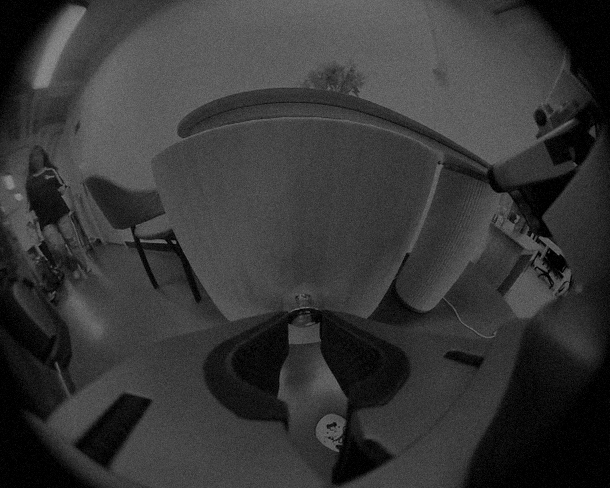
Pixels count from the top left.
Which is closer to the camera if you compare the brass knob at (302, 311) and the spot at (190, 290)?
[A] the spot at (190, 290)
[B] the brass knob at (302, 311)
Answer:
[B]
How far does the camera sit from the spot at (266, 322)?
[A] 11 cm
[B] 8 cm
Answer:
[B]
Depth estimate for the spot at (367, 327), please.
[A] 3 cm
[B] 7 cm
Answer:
[B]
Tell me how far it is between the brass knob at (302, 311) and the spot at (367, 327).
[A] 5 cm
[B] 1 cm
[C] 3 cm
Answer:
[A]
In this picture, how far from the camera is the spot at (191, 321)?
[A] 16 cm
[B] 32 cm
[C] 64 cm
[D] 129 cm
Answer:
[C]
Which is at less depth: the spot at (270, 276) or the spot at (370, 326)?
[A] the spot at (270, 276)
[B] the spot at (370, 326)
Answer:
[B]
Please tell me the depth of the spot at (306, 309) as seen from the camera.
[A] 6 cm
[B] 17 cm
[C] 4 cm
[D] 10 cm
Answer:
[D]
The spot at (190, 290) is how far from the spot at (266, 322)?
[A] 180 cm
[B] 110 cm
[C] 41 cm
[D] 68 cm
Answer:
[B]
